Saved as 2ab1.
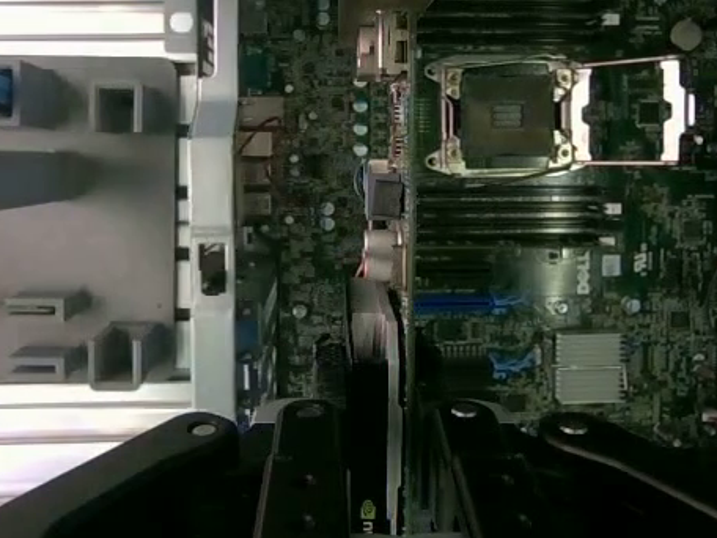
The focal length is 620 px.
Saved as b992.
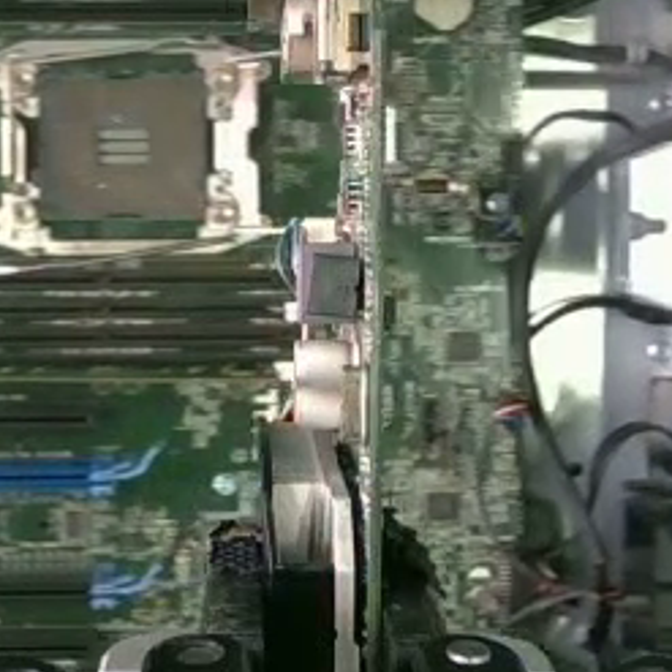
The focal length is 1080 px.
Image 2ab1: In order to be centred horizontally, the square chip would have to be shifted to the left.
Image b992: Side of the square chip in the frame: left.
